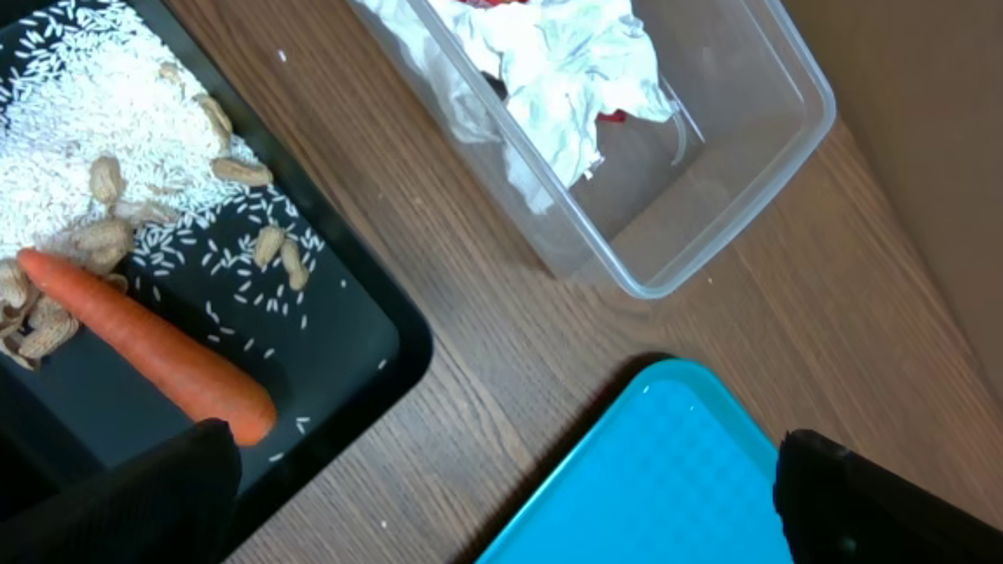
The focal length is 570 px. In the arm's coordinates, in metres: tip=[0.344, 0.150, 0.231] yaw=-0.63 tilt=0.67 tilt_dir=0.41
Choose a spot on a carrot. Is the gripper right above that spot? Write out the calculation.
Carrot: at (203, 383)
Where the gripper would land: (347, 355)
Offset right in the image: about -0.068 m
Offset up in the image: about -0.010 m
Image right, in the arm's axes = (cos(yaw), sin(yaw)) = (cos(-0.63), sin(-0.63)) = (0.808, -0.589)
Image up, in the arm's axes = (-sin(yaw), cos(yaw)) = (0.589, 0.808)
Move = offset right * image right + offset up * image up = -0.068 * (0.808, -0.589) + (-0.010) * (0.589, 0.808) = (-0.061, 0.032) m
Goal = tip + move = (0.344, 0.150) + (-0.061, 0.032) = (0.283, 0.182) m
Distance to move = sqrt((-0.061)^2 + 0.032^2) = 0.069 m
Lined up (within 0.02 m)? 0.069 >= 0.02, so no
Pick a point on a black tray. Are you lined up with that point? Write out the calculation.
Black tray: at (47, 425)
Where the gripper would land: (347, 355)
Offset right in the image: about -0.135 m
Offset up in the image: about -0.030 m
Image right, in the arm's axes = (cos(yaw), sin(yaw)) = (cos(-0.63), sin(-0.63)) = (0.808, -0.589)
Image up, in the arm's axes = (-sin(yaw), cos(yaw)) = (0.589, 0.808)
Move = offset right * image right + offset up * image up = -0.135 * (0.808, -0.589) + (-0.030) * (0.589, 0.808) = (-0.127, 0.055) m
Goal = tip + move = (0.344, 0.150) + (-0.127, 0.055) = (0.217, 0.205) m
Distance to move = sqrt((-0.127)^2 + 0.055^2) = 0.138 m
Lined up (within 0.02 m)? 0.138 >= 0.02, so no
